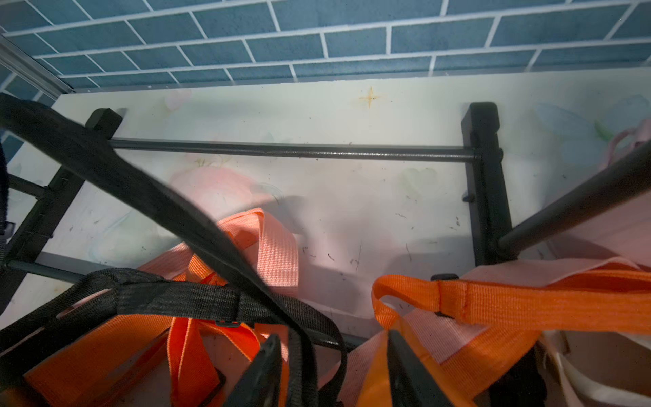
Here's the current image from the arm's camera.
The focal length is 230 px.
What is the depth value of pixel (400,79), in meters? 0.322
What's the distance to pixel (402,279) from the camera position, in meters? 0.186
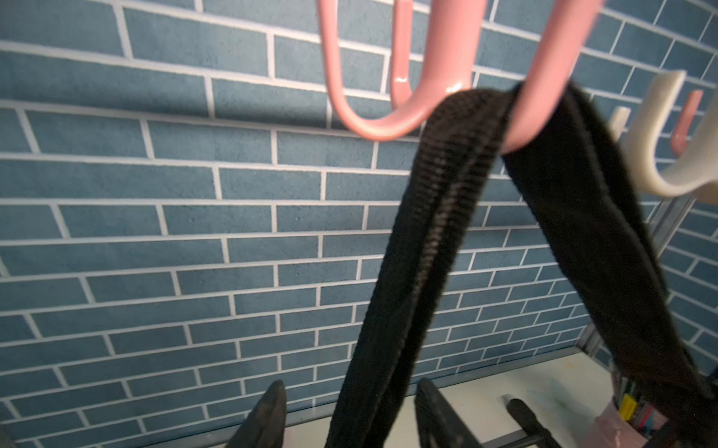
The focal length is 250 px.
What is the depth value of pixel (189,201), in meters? 0.291
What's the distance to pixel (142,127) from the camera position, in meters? 0.252
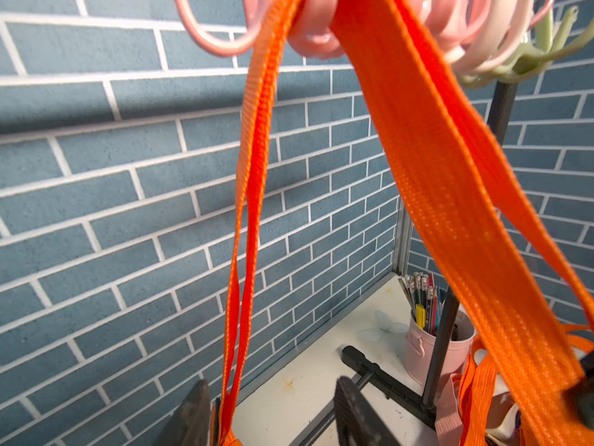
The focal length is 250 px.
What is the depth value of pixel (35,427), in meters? 0.258
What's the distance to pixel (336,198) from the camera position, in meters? 0.535
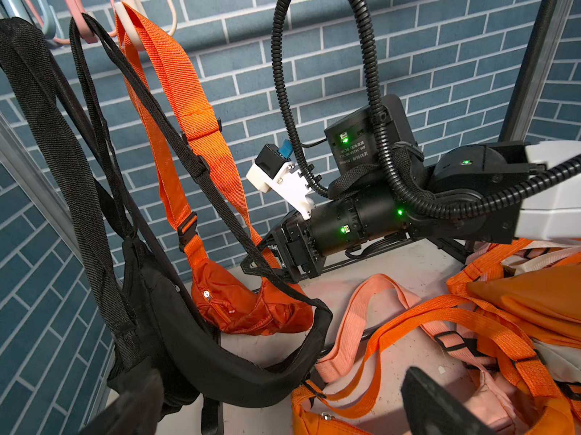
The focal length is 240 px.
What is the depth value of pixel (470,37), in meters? 0.613
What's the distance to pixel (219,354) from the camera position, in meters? 0.243
